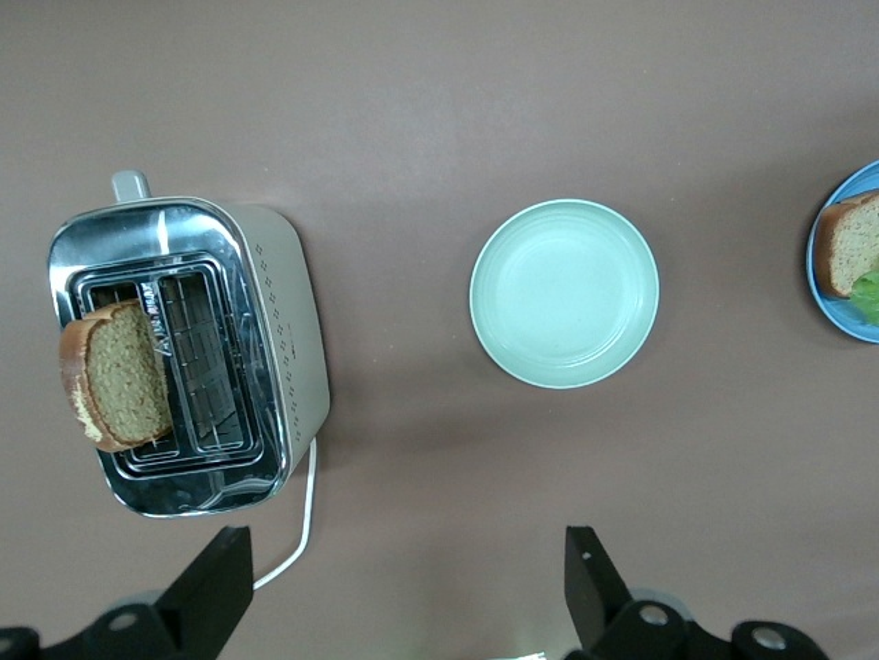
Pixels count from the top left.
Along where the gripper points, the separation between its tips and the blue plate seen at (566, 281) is 16.3 inches.
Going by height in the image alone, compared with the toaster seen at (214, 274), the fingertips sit lower.
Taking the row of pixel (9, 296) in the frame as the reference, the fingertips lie below it.
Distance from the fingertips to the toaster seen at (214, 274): 11.7 inches.
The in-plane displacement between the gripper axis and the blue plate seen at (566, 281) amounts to 5.5 inches right and 3.3 inches up.
